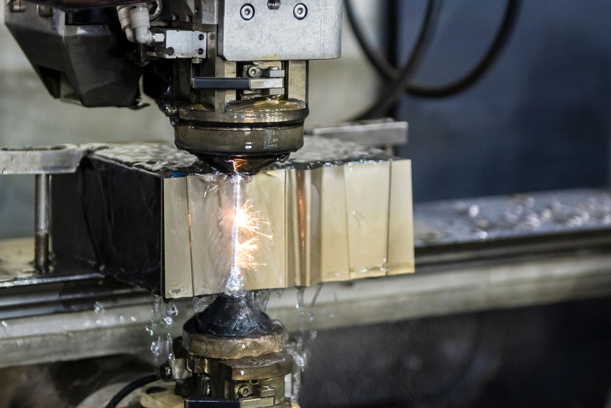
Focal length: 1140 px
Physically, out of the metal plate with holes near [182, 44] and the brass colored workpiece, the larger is the brass colored workpiece.
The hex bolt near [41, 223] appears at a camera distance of 83 cm.
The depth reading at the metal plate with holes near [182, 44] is 68 cm.
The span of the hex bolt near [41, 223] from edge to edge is 1 cm.
